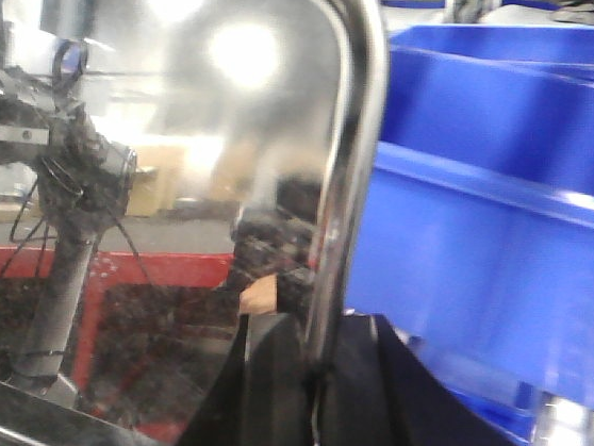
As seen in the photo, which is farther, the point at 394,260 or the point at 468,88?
the point at 468,88

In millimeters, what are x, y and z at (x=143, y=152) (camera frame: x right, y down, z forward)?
(-46, -21, 159)

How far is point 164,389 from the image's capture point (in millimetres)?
186

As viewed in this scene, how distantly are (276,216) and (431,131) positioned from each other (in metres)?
0.652

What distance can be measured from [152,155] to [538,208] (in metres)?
0.279

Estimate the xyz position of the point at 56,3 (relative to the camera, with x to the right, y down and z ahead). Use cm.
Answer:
(-7.1, -6.5, 15.5)

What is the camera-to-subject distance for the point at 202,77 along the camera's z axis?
0.488ft

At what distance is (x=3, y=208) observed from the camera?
19.9 centimetres

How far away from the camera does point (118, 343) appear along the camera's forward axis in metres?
0.188

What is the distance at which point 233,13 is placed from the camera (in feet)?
0.462

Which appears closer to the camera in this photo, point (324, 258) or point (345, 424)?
point (345, 424)

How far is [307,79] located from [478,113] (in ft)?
2.042

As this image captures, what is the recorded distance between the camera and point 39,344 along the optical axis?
0.197m

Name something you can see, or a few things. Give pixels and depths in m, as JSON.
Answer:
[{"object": "blue bin wall", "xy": [495, 194], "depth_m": 0.359}]

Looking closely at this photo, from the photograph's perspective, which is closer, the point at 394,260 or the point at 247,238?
the point at 247,238

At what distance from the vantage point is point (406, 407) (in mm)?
84

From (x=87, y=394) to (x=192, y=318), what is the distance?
0.052m

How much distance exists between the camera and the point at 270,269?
137 mm
